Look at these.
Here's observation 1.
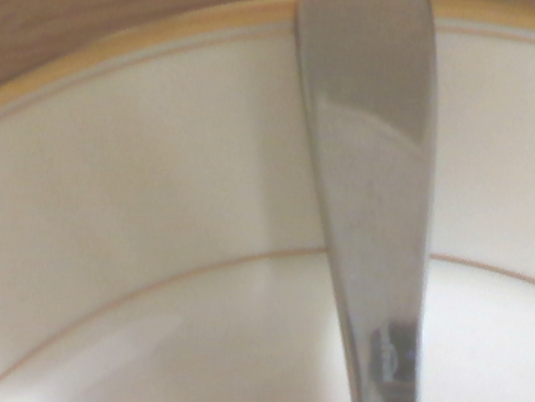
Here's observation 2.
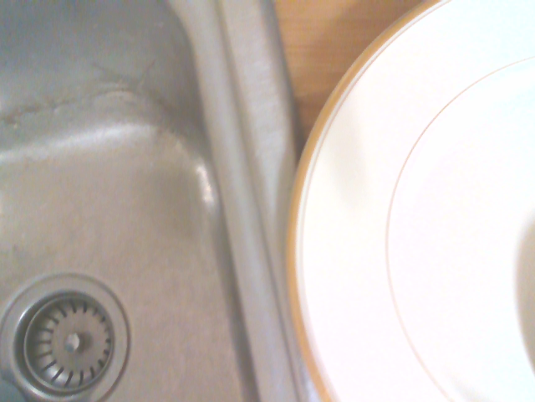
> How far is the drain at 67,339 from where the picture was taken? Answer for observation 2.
The drain at 67,339 sits about 42.4 cm away.
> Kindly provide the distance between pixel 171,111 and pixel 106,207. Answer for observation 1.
Roughly 2.0 cm in a straight line.
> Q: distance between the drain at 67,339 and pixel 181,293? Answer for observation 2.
approx 10.4 cm
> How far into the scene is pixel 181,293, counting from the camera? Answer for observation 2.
Depth: 41.0 cm.
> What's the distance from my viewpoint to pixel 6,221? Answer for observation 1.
It's 16.0 cm away.
